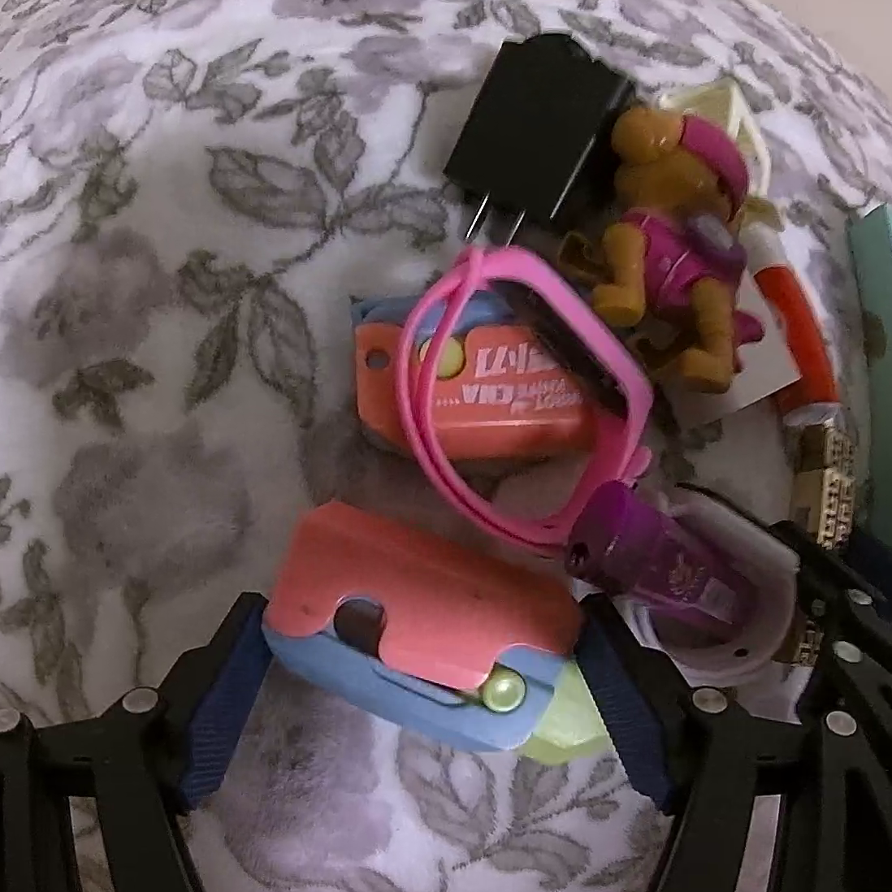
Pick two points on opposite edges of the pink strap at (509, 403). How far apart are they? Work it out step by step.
Actual size ≈ 4.6 cm
Opposite edges: (431, 482), (596, 317)
Size in pixels = sqrt((596 - 431)^2 + (482 - 317)^2) = 233 px
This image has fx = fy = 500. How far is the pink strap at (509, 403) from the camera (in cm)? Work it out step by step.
Depth = focal length * actual size / size in pixels = 500 * 4.6 / 233 = 9.9 cm
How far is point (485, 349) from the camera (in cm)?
11.1
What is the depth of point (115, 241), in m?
0.131
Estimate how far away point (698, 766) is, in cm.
5.7
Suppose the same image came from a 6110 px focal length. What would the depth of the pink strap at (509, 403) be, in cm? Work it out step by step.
Depth = focal length * actual size / size in pixels = 6110 * 4.6 / 233 = 120.6 cm
